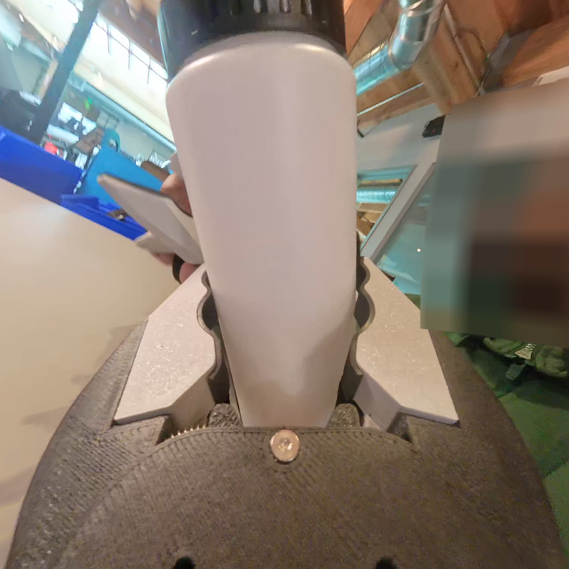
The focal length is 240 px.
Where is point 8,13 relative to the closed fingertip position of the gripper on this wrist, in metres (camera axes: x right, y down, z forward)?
(-4.216, -4.118, 3.493)

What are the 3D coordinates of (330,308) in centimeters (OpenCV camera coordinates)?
(1.9, 1.0, 9.8)

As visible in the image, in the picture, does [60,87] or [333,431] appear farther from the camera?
[60,87]

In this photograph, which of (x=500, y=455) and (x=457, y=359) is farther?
(x=457, y=359)

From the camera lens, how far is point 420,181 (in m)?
2.178

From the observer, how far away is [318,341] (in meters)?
0.101

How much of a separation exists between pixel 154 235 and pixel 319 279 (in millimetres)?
99

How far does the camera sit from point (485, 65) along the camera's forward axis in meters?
1.964

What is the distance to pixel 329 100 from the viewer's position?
7.2 cm

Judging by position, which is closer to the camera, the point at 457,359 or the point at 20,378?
the point at 457,359

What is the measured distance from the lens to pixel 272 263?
0.085 metres

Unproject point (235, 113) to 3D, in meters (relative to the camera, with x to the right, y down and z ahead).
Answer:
(-0.014, -0.049, 0.068)

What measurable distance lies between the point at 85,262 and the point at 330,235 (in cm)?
39.8

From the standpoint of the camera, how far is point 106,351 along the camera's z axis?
21.8cm

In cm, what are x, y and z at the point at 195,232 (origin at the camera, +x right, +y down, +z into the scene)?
(-5.3, -3.1, 14.2)

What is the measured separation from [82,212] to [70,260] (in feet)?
0.985

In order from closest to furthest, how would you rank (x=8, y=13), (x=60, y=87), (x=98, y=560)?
(x=98, y=560), (x=60, y=87), (x=8, y=13)

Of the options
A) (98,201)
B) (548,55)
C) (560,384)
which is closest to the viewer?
(560,384)

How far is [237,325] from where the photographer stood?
0.329 feet

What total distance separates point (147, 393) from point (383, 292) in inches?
3.56

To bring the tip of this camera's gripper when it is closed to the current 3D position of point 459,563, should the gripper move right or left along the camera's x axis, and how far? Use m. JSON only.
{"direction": "right", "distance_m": 0.027}

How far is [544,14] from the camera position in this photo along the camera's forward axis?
1.712 m

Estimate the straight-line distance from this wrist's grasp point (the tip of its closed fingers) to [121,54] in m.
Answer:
6.957

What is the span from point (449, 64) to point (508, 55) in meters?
0.492

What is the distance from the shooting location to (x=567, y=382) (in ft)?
0.655

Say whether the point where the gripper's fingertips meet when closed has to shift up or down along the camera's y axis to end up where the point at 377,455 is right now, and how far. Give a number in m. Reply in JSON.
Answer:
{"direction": "down", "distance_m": 0.052}

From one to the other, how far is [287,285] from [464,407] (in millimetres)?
61
